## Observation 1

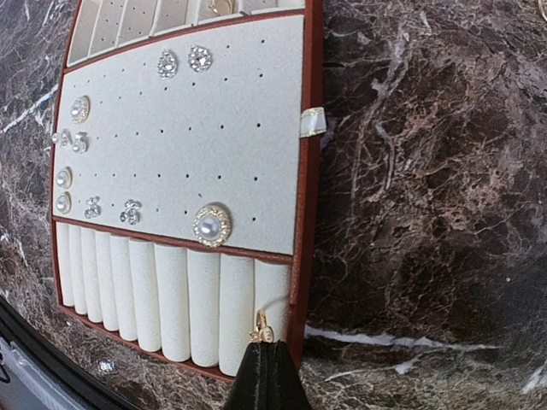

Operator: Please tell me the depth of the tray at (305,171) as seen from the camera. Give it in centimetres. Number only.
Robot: 9.6
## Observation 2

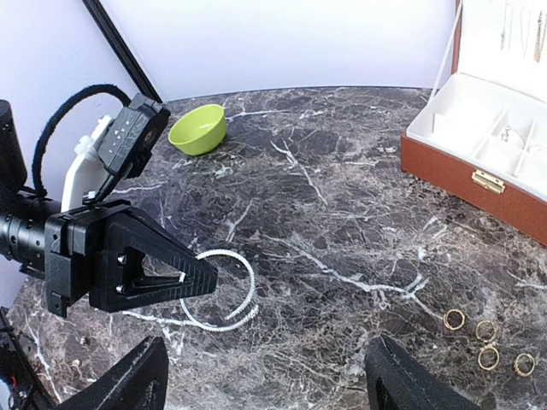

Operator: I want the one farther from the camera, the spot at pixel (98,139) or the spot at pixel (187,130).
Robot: spot at pixel (187,130)
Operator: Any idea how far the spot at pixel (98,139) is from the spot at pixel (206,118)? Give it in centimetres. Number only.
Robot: 40.2
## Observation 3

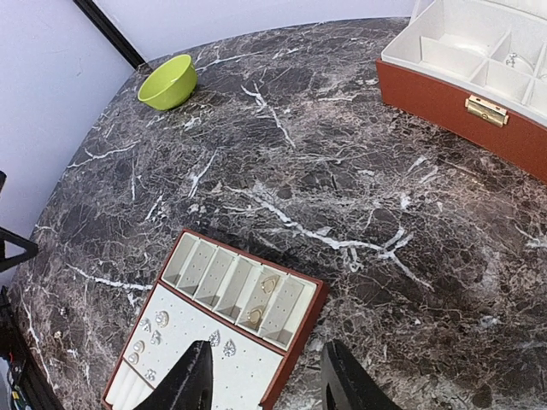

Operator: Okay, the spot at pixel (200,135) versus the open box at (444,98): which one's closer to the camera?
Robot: open box at (444,98)
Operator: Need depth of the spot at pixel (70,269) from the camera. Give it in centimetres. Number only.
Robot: 38.9
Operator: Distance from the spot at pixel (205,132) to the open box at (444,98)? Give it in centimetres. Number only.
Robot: 30.1
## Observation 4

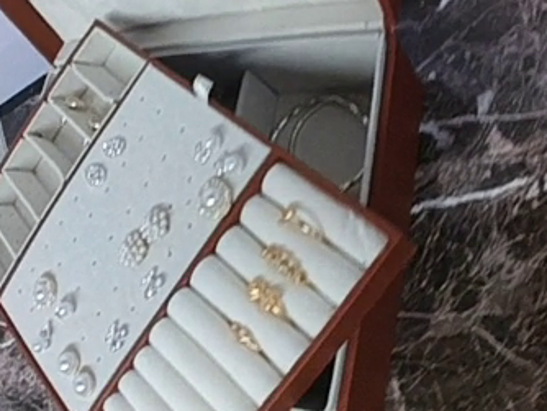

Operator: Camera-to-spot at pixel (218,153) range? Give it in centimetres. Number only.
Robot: 22.9
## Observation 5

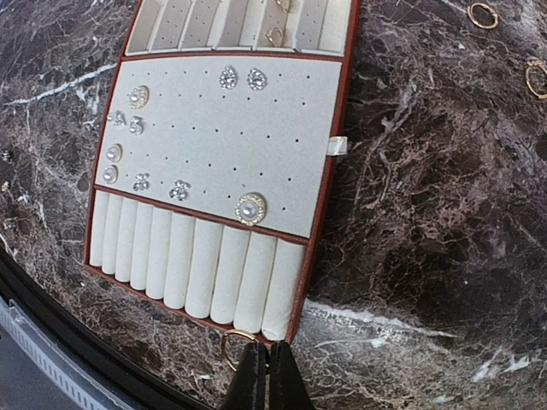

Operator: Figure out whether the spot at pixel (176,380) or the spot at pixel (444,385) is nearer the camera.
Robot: spot at pixel (444,385)
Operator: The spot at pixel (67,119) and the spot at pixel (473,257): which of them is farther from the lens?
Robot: spot at pixel (67,119)
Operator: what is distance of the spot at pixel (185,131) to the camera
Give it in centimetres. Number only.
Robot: 15.5
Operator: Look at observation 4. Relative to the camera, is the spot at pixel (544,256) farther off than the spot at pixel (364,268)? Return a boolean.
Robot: True
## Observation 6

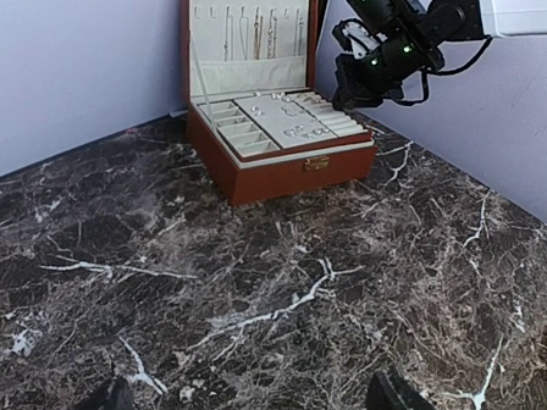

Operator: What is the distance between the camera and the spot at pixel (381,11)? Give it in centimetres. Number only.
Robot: 45.9
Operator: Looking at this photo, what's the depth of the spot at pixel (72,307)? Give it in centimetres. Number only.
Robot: 36.9
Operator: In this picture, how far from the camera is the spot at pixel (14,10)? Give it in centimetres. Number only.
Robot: 39.2
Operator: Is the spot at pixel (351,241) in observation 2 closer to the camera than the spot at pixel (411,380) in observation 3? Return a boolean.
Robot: False
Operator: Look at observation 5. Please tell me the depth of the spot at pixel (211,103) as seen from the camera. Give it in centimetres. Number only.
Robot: 15.0
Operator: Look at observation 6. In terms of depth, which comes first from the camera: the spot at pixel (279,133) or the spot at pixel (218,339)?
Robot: spot at pixel (218,339)
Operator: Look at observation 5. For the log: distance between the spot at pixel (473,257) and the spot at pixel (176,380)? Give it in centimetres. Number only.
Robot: 21.8
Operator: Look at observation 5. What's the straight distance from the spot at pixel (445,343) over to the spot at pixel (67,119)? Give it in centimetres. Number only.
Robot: 33.9
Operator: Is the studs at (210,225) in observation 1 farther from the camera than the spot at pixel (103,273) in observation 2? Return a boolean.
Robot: False
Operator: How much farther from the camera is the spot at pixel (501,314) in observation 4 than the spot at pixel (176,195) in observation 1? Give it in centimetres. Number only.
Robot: 13.0
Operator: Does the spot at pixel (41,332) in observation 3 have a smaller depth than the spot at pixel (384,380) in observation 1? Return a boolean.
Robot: False
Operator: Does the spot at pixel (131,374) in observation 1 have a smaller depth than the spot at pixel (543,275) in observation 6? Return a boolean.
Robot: True
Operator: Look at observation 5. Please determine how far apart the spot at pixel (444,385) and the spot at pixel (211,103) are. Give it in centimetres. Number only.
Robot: 21.9
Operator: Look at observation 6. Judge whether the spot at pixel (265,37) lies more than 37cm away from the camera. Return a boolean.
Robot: True
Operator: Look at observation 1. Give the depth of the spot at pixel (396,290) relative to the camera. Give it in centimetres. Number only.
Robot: 10.9
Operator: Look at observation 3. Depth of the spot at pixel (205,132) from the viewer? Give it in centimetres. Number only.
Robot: 39.2
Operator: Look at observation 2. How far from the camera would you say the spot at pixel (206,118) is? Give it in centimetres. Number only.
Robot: 54.3
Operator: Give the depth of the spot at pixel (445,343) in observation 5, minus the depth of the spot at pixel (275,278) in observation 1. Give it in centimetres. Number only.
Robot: 3.3
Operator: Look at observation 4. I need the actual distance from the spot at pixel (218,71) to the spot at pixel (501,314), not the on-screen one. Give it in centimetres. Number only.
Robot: 19.4
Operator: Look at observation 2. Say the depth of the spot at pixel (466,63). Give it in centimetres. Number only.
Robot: 32.9
